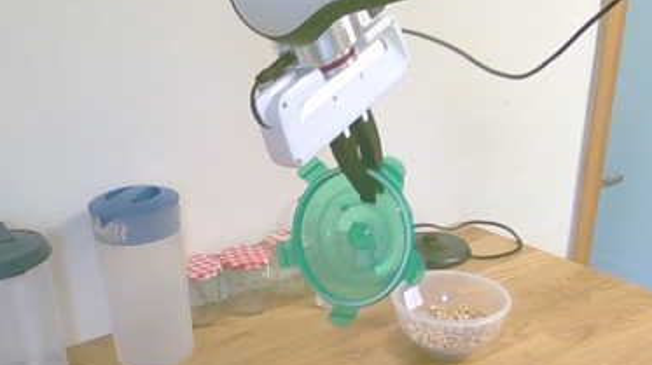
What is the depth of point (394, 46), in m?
0.73
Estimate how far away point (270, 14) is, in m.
0.52
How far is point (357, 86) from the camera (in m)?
0.70
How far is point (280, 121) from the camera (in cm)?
65.1
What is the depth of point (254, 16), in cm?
52.7
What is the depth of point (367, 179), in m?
0.75
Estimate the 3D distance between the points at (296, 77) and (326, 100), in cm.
4.3
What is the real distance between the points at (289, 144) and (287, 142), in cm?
0.3
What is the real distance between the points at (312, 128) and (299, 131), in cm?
1.6
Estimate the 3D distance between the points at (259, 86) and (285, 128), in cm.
4.6
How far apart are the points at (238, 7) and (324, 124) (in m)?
0.18
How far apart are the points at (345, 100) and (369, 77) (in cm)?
4.2
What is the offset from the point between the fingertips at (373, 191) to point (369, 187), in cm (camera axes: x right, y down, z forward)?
-0.7, -0.2, -2.0
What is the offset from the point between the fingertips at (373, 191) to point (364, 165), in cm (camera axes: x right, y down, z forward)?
-1.5, -2.5, -3.3
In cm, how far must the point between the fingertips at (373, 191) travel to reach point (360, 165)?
4.8
